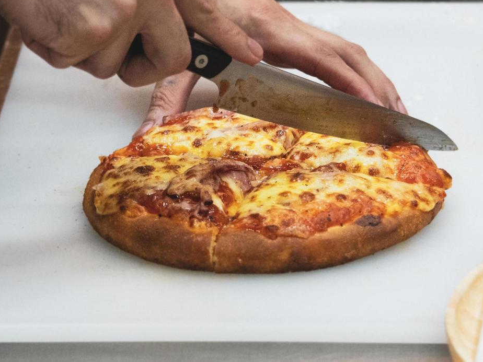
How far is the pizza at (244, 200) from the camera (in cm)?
118.2
